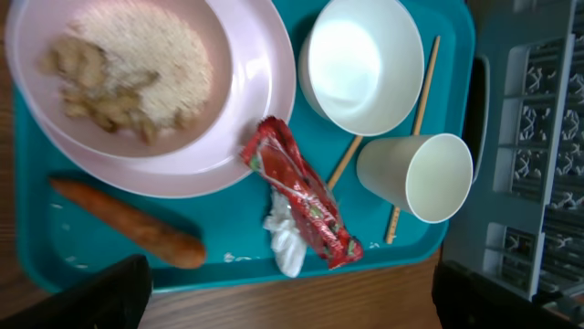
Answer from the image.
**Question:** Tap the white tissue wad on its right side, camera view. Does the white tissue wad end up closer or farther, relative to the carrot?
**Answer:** closer

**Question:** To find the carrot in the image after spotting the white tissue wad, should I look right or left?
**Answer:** left

